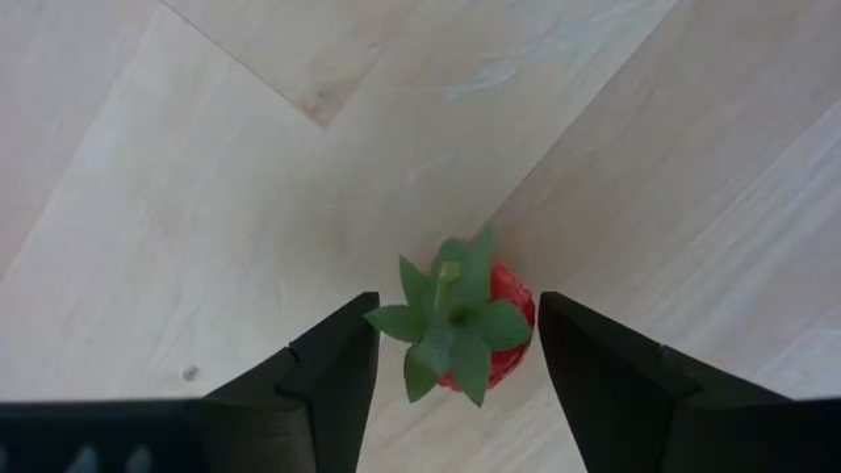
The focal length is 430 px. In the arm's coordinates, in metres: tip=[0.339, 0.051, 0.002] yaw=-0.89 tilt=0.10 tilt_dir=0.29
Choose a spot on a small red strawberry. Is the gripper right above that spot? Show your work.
Small red strawberry: pixel (463, 333)
Going straight down, the gripper lands at: (463, 315)
Offset right in the image ~ -0.002 m
Offset up in the image ~ 0.003 m
Image right, in the arm's axes = (cos(yaw), sin(yaw)) = (cos(-0.89), sin(-0.89)) = (0.629, -0.777)
Image up, in the arm's axes = (-sin(yaw), cos(yaw)) = (0.777, 0.629)
Move = offset right * image right + offset up * image up = -0.002 * (0.629, -0.777) + 0.003 * (0.777, 0.629) = (0.001, 0.003) m
Goal = tip + move = (0.339, 0.051) + (0.001, 0.003) = (0.340, 0.054) m
Distance to move = sqrt(0.001**2 + 0.003**2) = 0.003 m
Lined up (within 0.02 m)? 0.003 < 0.02, so yes
